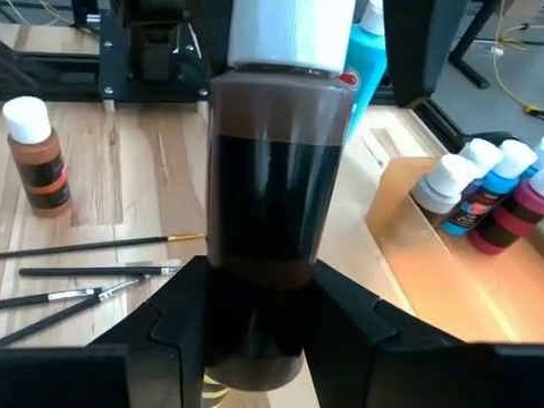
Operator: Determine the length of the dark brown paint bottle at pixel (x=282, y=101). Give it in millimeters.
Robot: Estimated 80 mm.
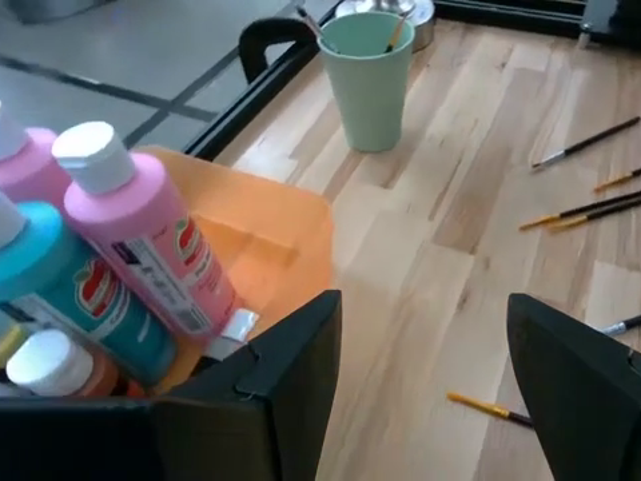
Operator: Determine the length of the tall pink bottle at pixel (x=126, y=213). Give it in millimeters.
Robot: Estimated 146 mm.
